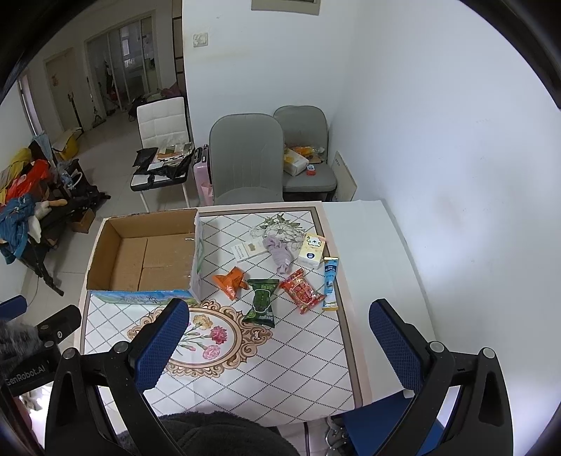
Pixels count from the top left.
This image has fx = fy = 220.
<question>How far is the white carton at x=312, y=251 away from the white card at x=250, y=251? [millimeters] A rough figure will do.</question>
<answer>~184 millimeters</answer>
<question>Is the separation between the orange packet at x=231, y=281 and the camera under 200 millimeters?</question>
<answer>No</answer>
<question>how much further back is the lilac cloth at x=279, y=255 compared to the point at x=195, y=402
[millimeters] A rough figure will do.</question>
<answer>~244 millimeters</answer>
<question>Tell which is farther away: the point at x=182, y=73 or the point at x=157, y=264.</question>
<answer>The point at x=182, y=73</answer>
<question>Camera distance of the blue-and-white tube at x=330, y=283? [millimeters] A rough figure will do.</question>
<answer>~587 millimeters</answer>
<question>Tell me the distance between the camera and the red packet at x=302, y=290. [millimeters] A rough figure will do.</question>
<answer>~567 millimeters</answer>
